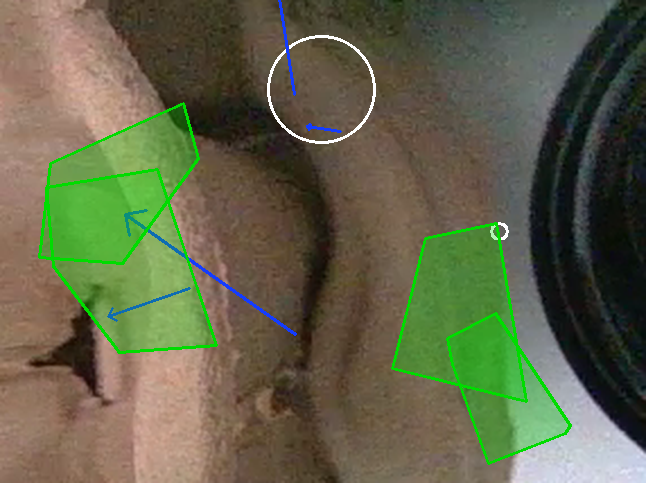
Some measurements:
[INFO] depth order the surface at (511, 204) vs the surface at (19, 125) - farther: The surface at (511, 204)
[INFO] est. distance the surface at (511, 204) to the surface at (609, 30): 0.05 metres
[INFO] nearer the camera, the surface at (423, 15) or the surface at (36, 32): The surface at (36, 32)
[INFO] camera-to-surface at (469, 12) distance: 0.18 metres
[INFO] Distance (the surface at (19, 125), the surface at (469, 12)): 0.10 metres
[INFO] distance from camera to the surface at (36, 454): 0.14 metres
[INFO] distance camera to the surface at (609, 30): 0.14 metres
